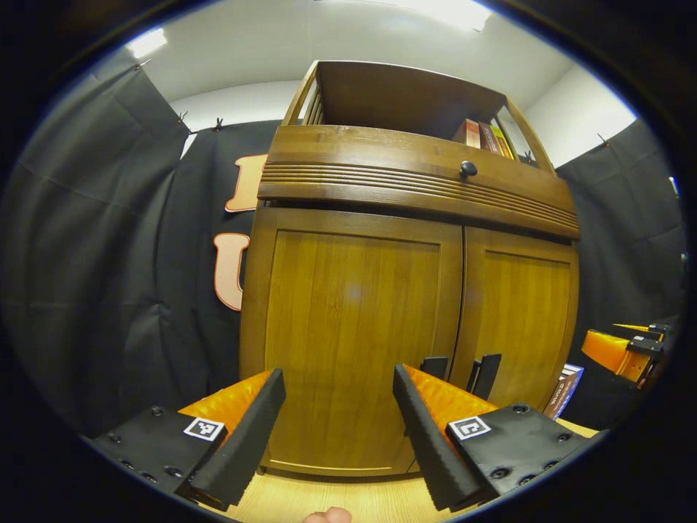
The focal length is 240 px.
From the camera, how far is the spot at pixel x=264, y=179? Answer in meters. 0.278m
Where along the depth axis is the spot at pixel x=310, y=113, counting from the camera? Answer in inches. 19.1in
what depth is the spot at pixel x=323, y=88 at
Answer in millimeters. 539mm
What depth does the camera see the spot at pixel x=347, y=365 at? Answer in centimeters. 26.1cm
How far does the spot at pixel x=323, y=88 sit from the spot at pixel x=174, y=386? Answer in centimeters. 134.4cm
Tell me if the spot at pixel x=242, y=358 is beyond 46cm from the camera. No
